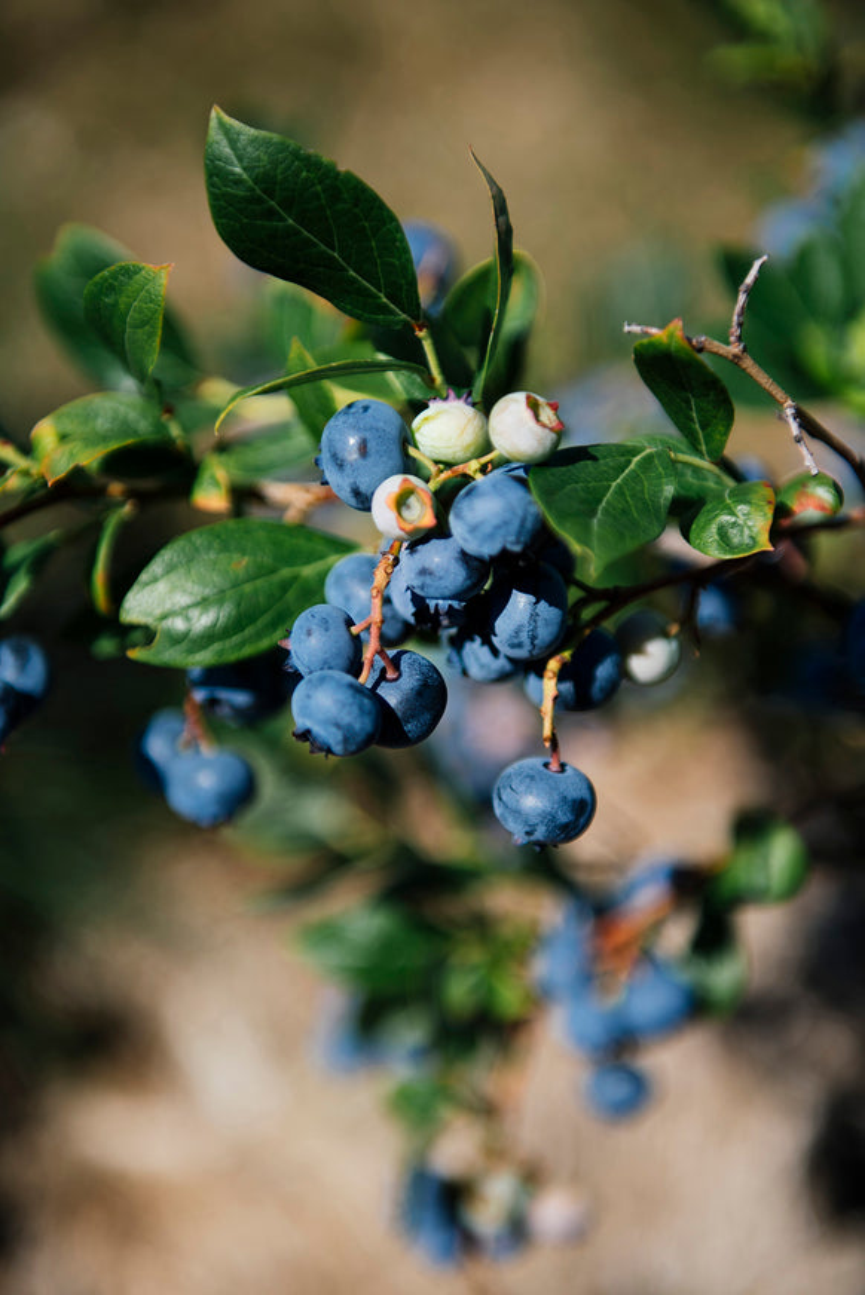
Question: How far into the scene is the green leaf at x=501, y=275, counting from the camera? Use centimeters. Format: JSON
Answer: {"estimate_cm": 17}

Question: Estimate the distance that separates the unripe white berry at x=647, y=648 and the berry stem at x=379, y=614. Use centimeters. Format: JSON
Answer: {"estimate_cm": 5}

Question: Give me the range from the camera to the pale green berry at x=525, y=426. Use centimeters. Format: JSON
Answer: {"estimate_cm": 16}

